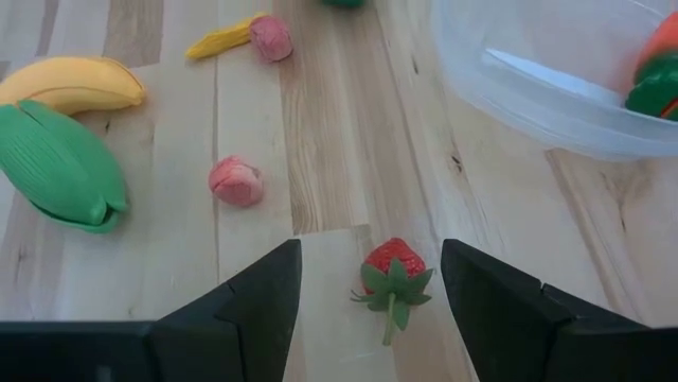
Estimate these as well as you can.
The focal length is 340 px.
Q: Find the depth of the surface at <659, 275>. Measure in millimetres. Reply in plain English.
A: Roughly 178 mm from the viewpoint.
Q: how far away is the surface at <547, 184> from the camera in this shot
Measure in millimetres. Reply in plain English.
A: The surface at <547, 184> sits about 200 mm away.
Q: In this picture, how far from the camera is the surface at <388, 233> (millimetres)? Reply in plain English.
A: The depth is 196 mm.
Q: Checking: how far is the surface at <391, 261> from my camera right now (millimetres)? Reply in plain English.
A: Approximately 166 mm.
